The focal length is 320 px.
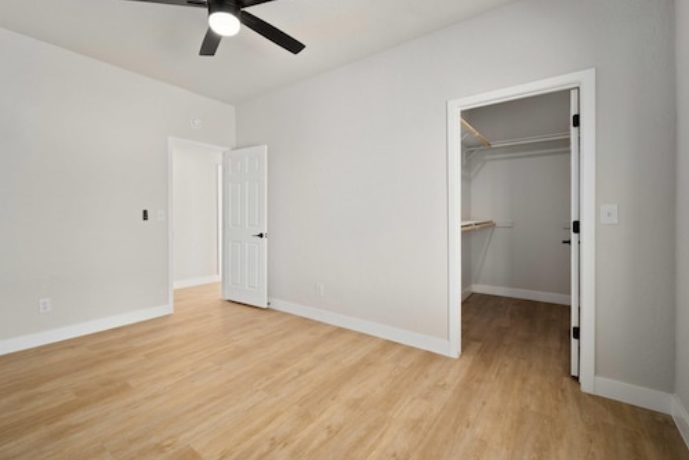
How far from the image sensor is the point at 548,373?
8.59 ft

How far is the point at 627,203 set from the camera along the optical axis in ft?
7.39

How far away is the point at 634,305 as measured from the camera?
2.27m

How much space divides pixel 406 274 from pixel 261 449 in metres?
1.94

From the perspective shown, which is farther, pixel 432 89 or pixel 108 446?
pixel 432 89

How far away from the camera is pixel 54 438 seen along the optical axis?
1.58 meters

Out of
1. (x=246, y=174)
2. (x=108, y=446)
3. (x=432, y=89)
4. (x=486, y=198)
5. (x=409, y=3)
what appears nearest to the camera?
(x=108, y=446)

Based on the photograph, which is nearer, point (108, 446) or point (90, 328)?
point (108, 446)

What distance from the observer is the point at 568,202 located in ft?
15.1

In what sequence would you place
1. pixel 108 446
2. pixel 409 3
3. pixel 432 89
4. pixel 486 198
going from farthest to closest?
pixel 486 198 > pixel 432 89 > pixel 409 3 > pixel 108 446

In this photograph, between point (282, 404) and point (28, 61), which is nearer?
point (282, 404)

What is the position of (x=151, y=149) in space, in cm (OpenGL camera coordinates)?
(-230, 95, -351)

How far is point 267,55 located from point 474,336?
3.48 metres

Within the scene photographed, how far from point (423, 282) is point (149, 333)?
278 centimetres

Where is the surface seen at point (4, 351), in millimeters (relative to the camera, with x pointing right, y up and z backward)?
(-2987, -1065, -2482)

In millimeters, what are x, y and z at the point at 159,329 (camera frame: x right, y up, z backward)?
(-2000, -1062, -3222)

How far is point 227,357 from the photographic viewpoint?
2.65m

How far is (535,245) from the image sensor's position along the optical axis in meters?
4.84

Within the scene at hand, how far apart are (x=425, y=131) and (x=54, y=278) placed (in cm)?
378

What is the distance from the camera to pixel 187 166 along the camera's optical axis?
5.42 meters

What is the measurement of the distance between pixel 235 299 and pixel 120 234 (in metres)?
1.71

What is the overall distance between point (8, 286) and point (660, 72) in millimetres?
5100

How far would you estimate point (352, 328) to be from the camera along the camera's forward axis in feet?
11.3
